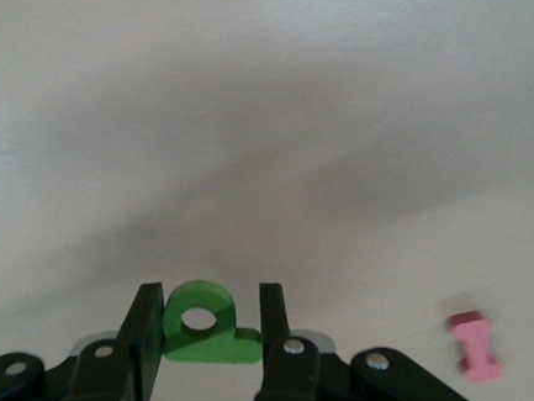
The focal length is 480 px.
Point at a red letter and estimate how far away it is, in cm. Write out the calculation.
Location: (474, 343)
Endpoints: (465, 313), (485, 380)
Size in pixels = sqrt((485 - 465)**2 + (380 - 313)**2) = 70 px
Actual size ~ 3.4 cm
Depth = focal length * actual size / size in pixels = 480 * 3.4 / 70 = 23.3 cm
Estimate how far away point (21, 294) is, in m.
0.245
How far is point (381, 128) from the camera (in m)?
0.209
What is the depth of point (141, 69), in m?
0.215
